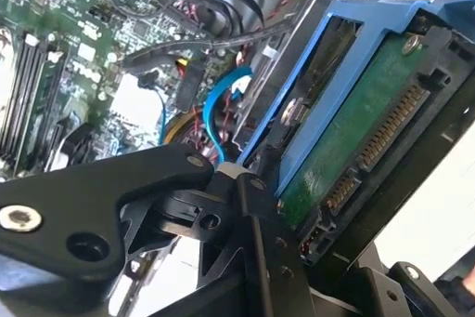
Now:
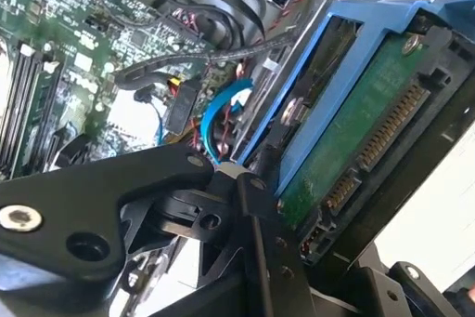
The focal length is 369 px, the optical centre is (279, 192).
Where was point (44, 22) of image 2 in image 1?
[48, 13]
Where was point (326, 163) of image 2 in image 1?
moved
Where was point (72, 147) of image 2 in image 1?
[76, 135]
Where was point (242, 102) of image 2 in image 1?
[242, 90]
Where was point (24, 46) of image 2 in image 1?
[29, 36]
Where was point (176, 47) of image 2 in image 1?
[177, 37]
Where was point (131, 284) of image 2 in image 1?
[133, 270]
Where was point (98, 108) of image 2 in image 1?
[101, 97]
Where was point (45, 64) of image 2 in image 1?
[50, 54]
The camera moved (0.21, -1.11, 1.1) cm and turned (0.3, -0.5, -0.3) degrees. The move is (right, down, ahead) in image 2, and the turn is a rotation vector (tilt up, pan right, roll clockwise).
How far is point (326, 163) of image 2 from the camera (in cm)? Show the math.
Match in image 1: it moved, so can't triangulate
Estimated depth ≈ 12.0 cm
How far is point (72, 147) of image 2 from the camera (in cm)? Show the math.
Match in image 1: (76, 135)
Lens distortion: small
With the camera's turn undone = (76, 135) rotated by (-0.3, 0.5, 0.3) degrees = (81, 136)
Parallax in y = 136 - 147 = -11 px
Pixels from centre = 136 - 192 = -56 px
Depth = (focal length × move down - pixels from centre × move ahead) / parallax = (369 × (-1.11) - (-56) × 1.1) / (-11) = (-409.59 - (-61.6)) / (-11) = -347.99 / (-11) = 31.6 cm
